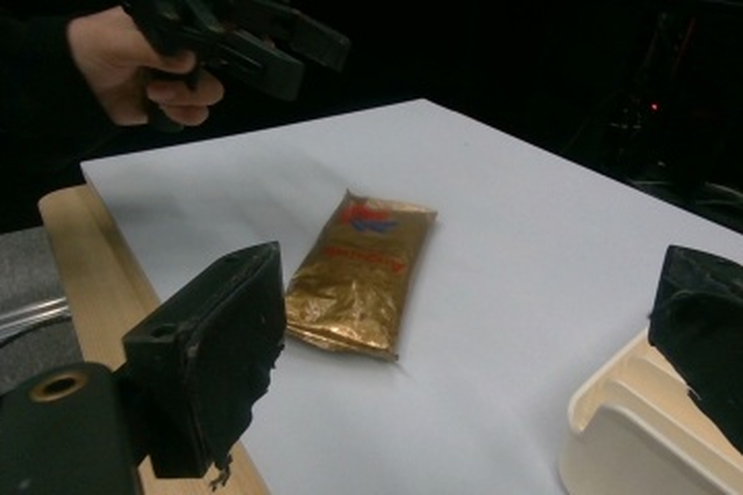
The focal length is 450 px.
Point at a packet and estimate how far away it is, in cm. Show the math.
Position in the image: (362, 273)
Edge pixels: (306, 259), (409, 288)
Size in the image = √((409 − 306)² + (288 − 259)²) = 107 px
Actual size ≈ 8.3 cm
Depth = focal length × actual size ÷ size in the image = 450 × 8.3 ÷ 107 = 34.9 cm
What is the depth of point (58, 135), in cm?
32.1
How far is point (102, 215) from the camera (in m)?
0.444
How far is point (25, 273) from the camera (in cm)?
129.2
